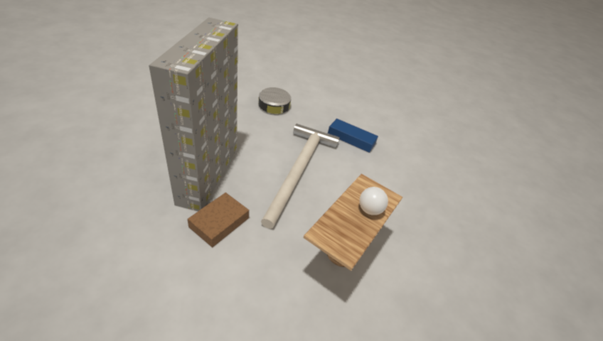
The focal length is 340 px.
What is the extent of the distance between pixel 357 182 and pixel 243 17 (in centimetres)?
103.3

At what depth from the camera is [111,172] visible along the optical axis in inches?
25.71

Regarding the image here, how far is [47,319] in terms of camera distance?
45.2 centimetres

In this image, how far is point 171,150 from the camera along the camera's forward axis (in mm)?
523

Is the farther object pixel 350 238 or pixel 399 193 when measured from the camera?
pixel 399 193

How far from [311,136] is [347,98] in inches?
10.21

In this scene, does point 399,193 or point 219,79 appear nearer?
point 219,79

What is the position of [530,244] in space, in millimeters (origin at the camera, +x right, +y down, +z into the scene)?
(458, 147, 671)

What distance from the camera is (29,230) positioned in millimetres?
542

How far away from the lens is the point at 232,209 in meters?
0.597

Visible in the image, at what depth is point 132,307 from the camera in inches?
18.83

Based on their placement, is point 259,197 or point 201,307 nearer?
point 201,307

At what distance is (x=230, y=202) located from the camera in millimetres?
608

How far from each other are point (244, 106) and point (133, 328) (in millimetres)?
575

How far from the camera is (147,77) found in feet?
3.003

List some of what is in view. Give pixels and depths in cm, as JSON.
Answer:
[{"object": "box", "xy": [198, 109], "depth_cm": 48.5}, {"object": "ball", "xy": [373, 200], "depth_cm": 49.3}, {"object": "hammer", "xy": [296, 170], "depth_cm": 69.5}, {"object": "can", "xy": [274, 101], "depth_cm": 85.4}]

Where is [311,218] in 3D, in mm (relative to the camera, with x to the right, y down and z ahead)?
(18, 91, 640)

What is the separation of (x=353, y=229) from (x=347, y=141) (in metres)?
0.366
